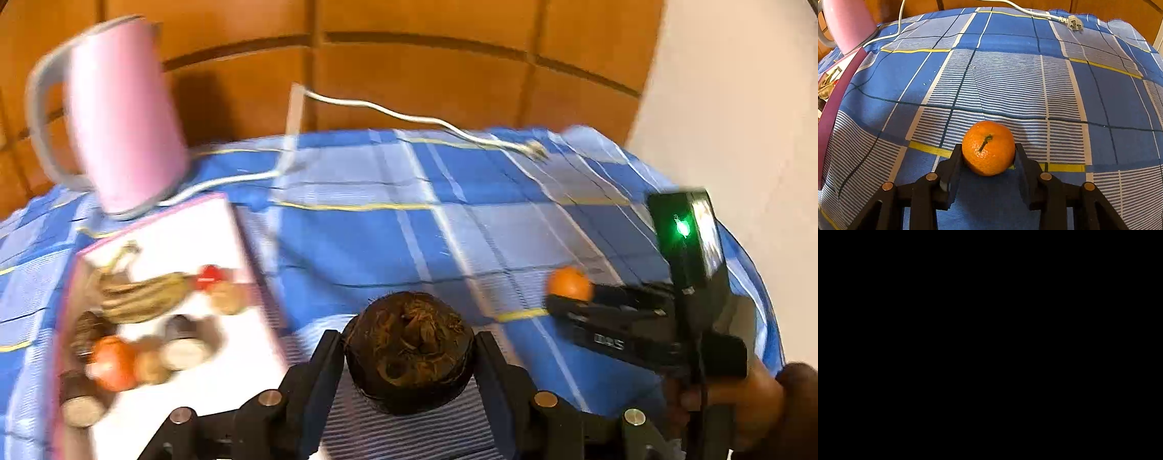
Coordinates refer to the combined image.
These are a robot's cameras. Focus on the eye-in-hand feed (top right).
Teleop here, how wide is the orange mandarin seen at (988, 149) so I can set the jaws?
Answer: That'd be about 3.8 centimeters.
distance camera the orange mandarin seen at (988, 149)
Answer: Looks like 9.6 centimeters.
